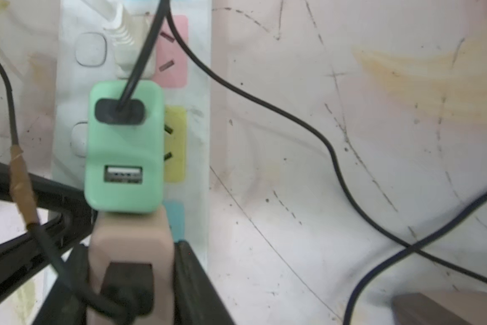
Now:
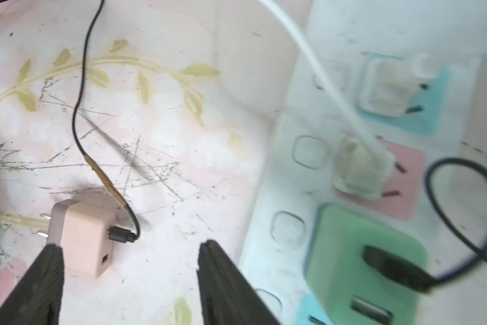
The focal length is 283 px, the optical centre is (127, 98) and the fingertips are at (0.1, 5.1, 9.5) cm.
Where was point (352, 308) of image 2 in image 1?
[108, 181]
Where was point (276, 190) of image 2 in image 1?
[68, 101]
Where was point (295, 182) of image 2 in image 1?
[84, 87]
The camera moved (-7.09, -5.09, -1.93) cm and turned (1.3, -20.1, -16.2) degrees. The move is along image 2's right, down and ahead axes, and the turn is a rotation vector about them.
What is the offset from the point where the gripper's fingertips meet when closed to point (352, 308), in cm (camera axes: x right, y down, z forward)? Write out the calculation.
Same point in image 1: (108, 181)
Lens distortion: small
Corrected for the turn = (108, 181) rotated by (-1.3, 20.1, 16.2) degrees = (184, 196)
Disparity in x = 184 − 352 = -168 px
Pixels from centre = 184 − 127 = 57 px
Depth = (focal length × move right − pixels from centre × move ahead) / disparity = (283 × (-7.09) − 57 × (-1.93)) / (-168) = (-2006.47 − (-110.01)) / (-168) = -1896.46 / (-168) = 11.3 cm
Right of the camera ≈ 9.0 cm
Down from the camera ≈ 7.9 cm
From the fingertips = (right, down, depth) − fingertips = (9.0, 7.9, 11.3) − (0.1, 5.1, 9.5) = (8.9, 2.8, 1.8) cm
If I closed now, would that point be between the fingertips? no
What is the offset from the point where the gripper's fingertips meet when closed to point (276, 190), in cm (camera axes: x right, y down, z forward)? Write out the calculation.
Same point in image 1: (68, 101)
Lens distortion: small
Corrected for the turn = (68, 101) rotated by (-1.3, 20.1, 16.2) degrees = (168, 105)
Disparity in x = 168 − 276 = -108 px
Pixels from centre = 168 − 127 = 41 px
Depth = (focal length × move right − pixels from centre × move ahead) / disparity = (283 × (-7.09) − 41 × (-1.93)) / (-108) = (-2006.47 − (-79.13)) / (-108) = -1927.34 / (-108) = 17.8 cm
Right of the camera ≈ 9.4 cm
Down from the camera ≈ 5.5 cm
From the fingertips = (right, down, depth) − fingertips = (9.4, 5.5, 17.8) − (0.1, 5.1, 9.5) = (9.3, 0.4, 8.3) cm
If I closed now, would that point be between the fingertips? no
